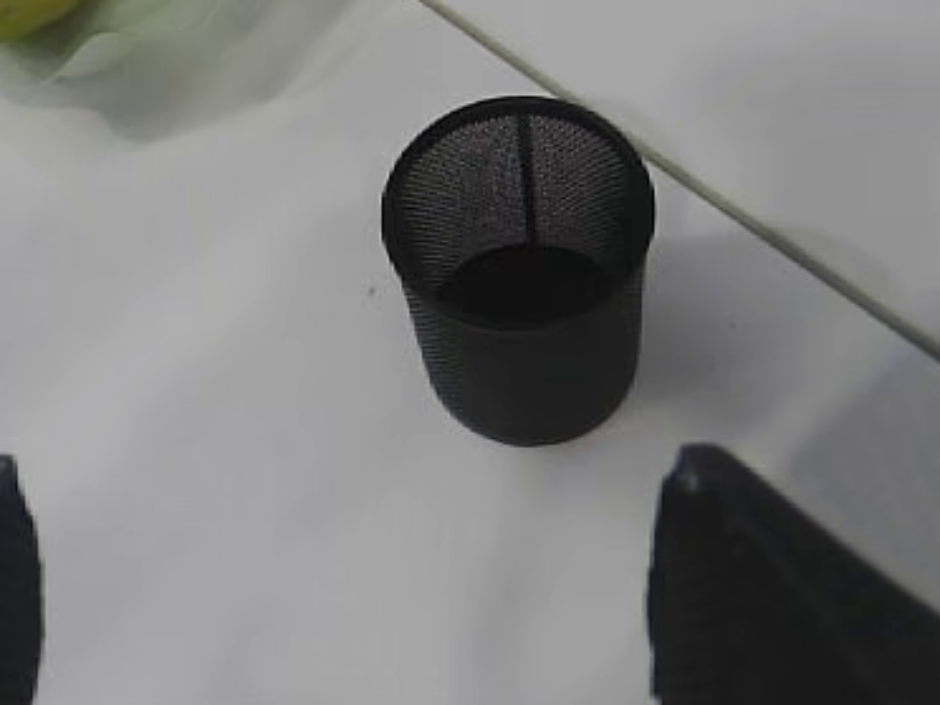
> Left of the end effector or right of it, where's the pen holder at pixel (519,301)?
Right, no doubt.
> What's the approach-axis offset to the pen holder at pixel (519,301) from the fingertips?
About 313 millimeters.
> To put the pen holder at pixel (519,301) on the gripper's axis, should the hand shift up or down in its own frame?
It's down in the gripper's frame.
